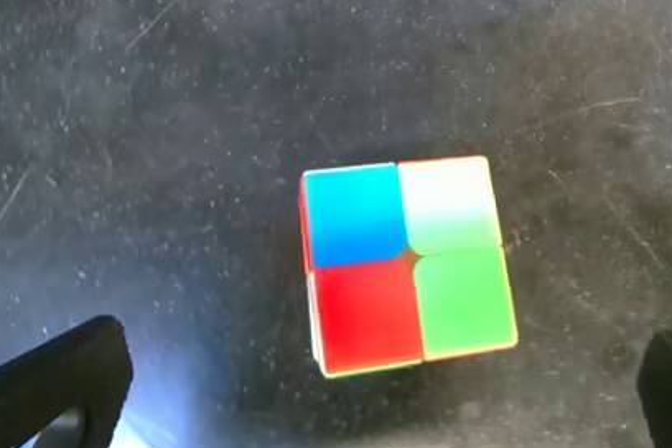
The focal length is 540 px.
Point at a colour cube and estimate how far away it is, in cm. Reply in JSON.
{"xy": [406, 259], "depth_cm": 13.3}
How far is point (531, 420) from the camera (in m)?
0.175
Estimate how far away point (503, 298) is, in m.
0.133
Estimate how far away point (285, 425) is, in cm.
16.5
